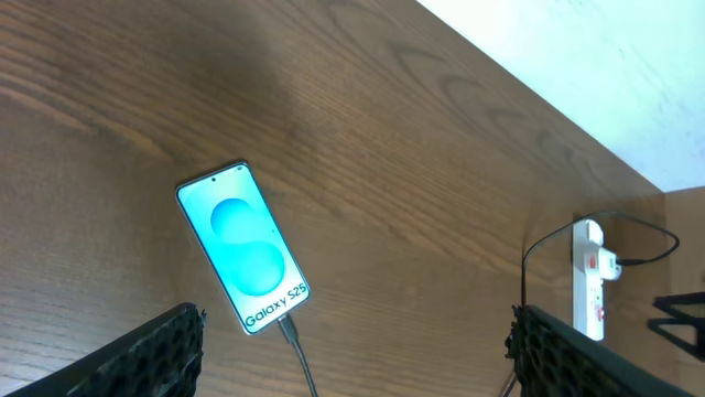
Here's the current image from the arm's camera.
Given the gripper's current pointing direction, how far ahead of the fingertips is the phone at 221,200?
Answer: 0.217 meters.
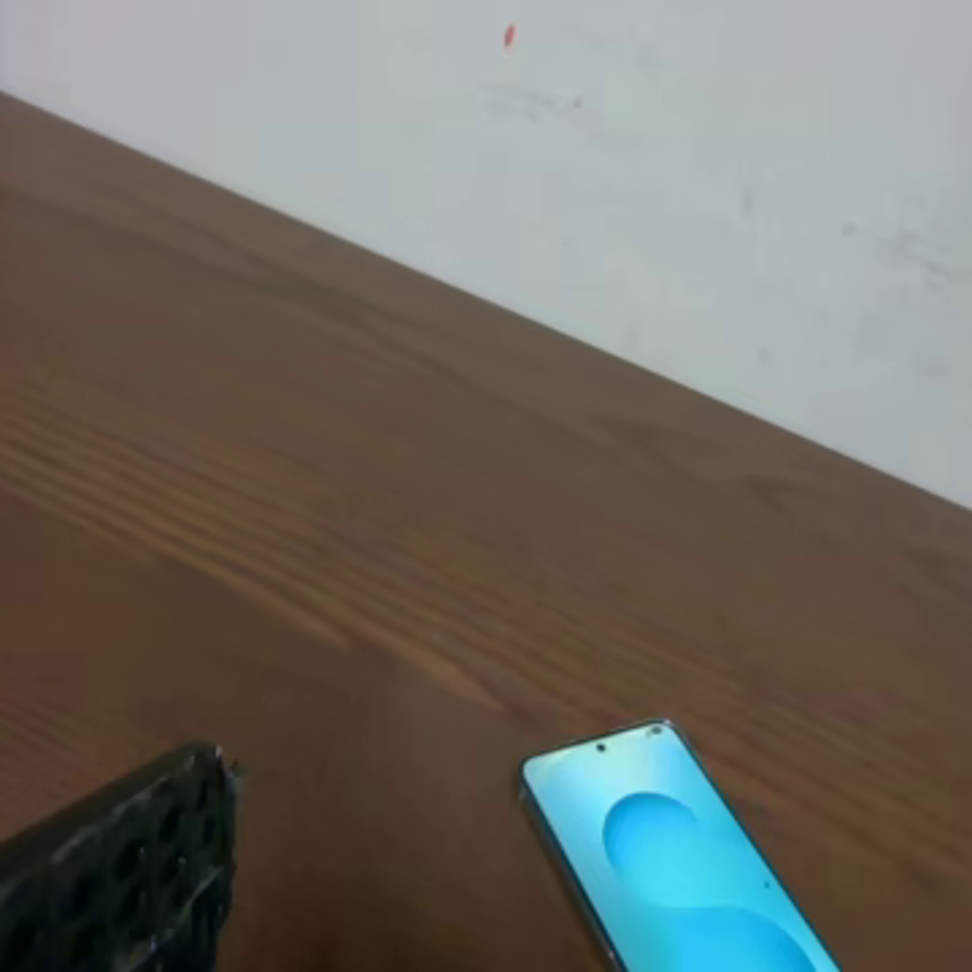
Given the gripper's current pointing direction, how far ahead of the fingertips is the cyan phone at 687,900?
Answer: 0.117 meters.
